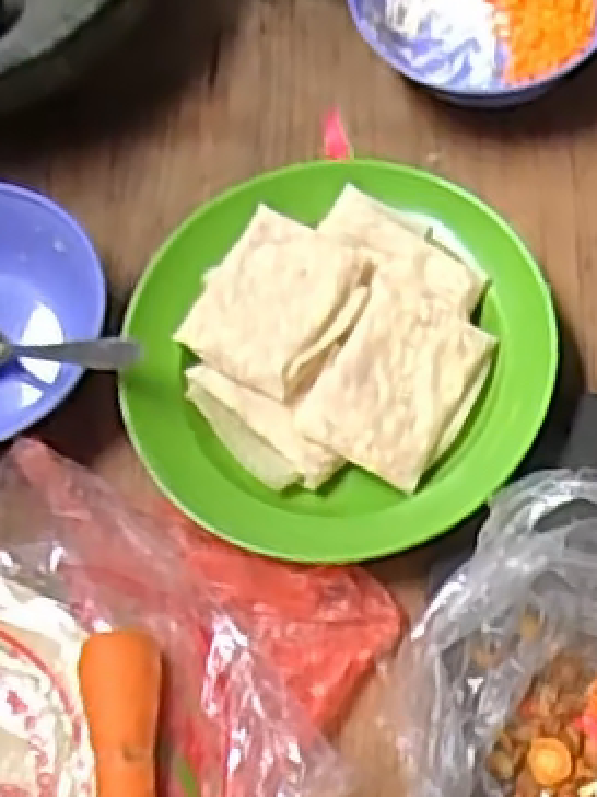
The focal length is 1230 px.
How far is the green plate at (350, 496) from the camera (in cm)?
61.5
